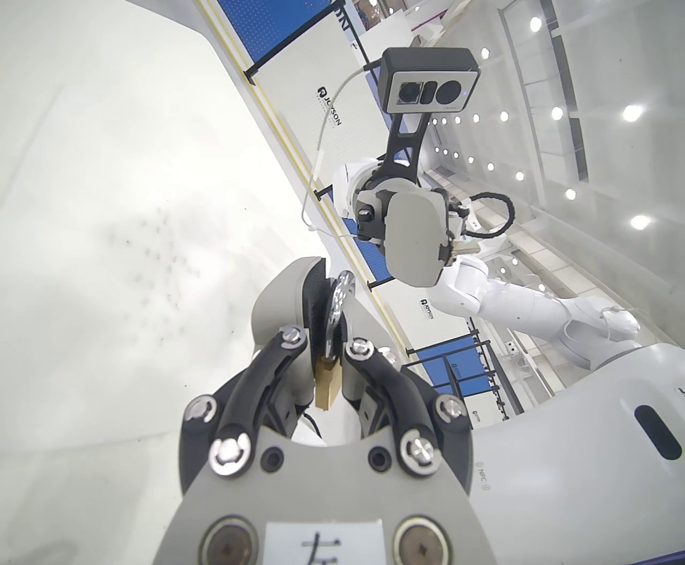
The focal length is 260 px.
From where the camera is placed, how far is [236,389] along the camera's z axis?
7.2cm

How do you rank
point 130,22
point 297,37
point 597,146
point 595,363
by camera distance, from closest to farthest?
point 130,22 → point 595,363 → point 297,37 → point 597,146

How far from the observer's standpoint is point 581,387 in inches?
14.09

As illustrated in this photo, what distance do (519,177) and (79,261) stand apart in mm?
6742

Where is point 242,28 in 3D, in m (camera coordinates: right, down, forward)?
(-0.840, -2.367, 2.215)

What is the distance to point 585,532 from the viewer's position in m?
0.257

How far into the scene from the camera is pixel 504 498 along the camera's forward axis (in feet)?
1.054

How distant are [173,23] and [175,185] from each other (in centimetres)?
35.8

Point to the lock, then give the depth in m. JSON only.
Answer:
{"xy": [328, 386], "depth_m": 0.111}

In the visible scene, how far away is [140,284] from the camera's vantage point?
21.6cm

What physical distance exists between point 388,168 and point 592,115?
5107 millimetres

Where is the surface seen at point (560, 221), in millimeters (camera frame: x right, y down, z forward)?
(4350, -1172, 4659)

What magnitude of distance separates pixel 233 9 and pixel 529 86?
463.2 centimetres

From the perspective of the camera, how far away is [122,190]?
0.229 meters

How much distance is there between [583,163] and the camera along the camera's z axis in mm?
3754

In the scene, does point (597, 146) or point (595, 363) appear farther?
point (597, 146)

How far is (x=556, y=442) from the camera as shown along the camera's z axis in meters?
0.331

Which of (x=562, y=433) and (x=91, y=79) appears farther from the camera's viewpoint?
(x=562, y=433)
